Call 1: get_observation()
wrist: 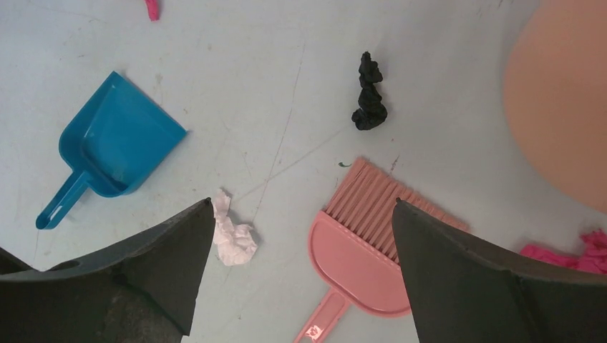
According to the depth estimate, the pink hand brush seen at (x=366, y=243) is 0.284 meters from the camera.
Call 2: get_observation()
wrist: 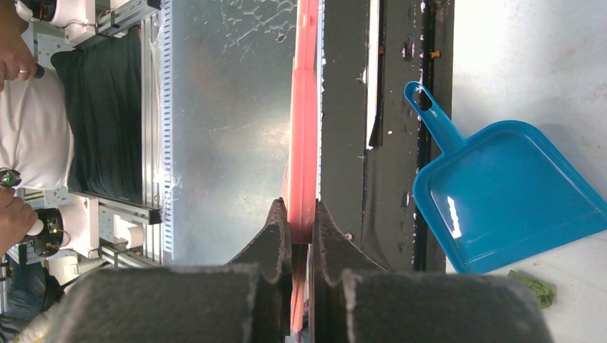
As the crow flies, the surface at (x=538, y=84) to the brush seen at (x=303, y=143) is 0.251 meters.
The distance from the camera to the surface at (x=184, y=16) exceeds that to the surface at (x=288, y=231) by 0.446 meters.
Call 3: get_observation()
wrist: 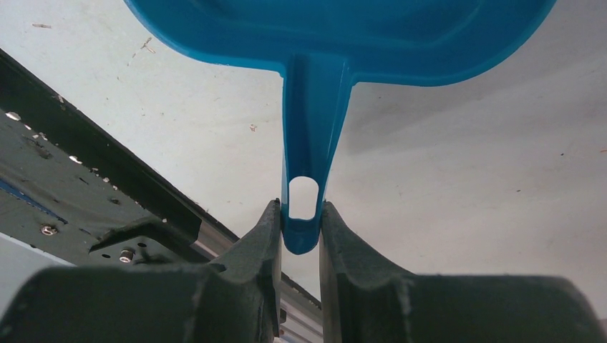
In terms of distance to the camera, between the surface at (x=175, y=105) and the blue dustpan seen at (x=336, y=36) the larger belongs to the surface at (x=175, y=105).
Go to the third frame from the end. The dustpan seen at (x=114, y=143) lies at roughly 0.360 meters from the camera.
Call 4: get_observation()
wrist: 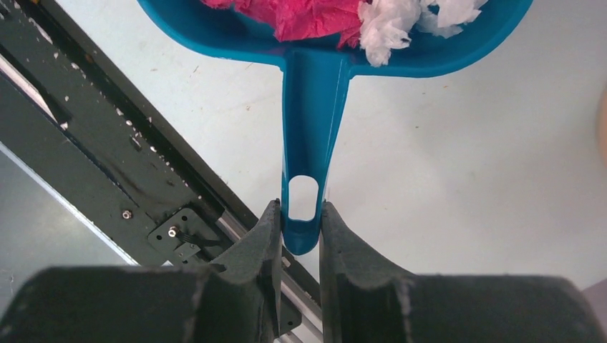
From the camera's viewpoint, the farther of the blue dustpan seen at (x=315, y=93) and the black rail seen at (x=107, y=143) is the black rail.
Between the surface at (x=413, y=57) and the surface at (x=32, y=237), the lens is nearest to the surface at (x=413, y=57).
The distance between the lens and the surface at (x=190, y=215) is 0.332 meters.
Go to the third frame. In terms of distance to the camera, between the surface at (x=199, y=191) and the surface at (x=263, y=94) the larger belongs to the surface at (x=199, y=191).
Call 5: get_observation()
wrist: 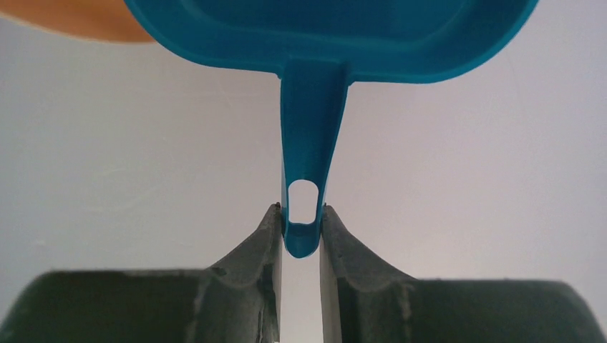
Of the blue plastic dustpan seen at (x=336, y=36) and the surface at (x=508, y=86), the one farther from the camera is the surface at (x=508, y=86).
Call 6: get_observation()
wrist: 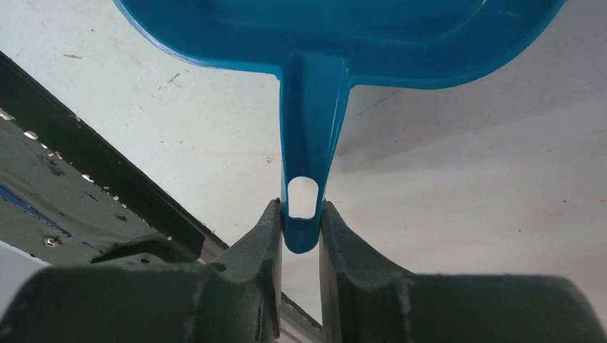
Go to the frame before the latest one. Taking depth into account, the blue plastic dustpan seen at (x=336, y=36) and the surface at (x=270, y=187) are 0.171 meters apart.
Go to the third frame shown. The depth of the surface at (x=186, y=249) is 0.243 meters.
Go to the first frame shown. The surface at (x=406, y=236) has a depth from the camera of 0.128 meters.
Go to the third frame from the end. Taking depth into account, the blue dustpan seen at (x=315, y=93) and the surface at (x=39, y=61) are 0.318 meters apart.
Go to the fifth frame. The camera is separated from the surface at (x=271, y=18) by 0.101 meters.
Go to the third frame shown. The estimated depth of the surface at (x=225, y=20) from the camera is 0.107 meters.
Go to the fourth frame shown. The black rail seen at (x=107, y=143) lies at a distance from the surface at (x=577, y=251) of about 0.517 meters.
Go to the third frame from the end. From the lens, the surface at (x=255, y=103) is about 0.294 meters away.
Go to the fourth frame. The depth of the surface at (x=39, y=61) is 0.283 meters.
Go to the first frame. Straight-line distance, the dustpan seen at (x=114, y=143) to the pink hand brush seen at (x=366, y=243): 0.306 meters.
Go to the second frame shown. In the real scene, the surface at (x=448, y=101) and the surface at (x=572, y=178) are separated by 0.118 meters, point to point.
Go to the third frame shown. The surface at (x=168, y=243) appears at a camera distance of 0.234 meters.
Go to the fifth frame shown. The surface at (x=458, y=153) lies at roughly 0.249 meters from the camera.
